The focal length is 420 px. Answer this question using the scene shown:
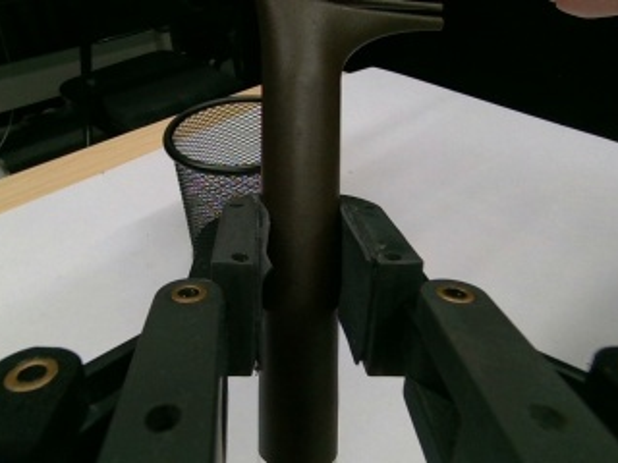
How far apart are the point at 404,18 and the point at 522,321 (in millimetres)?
227

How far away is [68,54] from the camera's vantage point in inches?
54.38

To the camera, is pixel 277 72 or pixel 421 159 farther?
pixel 421 159

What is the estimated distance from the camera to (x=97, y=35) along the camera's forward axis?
0.852 metres

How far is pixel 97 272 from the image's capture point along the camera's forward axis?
0.285 metres

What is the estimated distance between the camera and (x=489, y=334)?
0.065 m

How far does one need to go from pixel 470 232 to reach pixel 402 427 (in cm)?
16.8

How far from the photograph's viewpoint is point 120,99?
1.015m

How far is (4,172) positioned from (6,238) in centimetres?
143.5

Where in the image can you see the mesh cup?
(221, 153)

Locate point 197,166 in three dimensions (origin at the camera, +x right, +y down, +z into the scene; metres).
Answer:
(-0.057, -0.033, 0.212)

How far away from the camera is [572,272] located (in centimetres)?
29.9

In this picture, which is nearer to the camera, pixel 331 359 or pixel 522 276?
pixel 331 359

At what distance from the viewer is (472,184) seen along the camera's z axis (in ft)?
1.237

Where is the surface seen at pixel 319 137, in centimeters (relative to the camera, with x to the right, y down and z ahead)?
(0.2, -1.9, 8.4)

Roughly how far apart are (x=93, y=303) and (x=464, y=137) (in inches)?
14.74

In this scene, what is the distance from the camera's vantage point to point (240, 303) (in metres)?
0.073

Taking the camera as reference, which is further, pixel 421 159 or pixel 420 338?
pixel 421 159
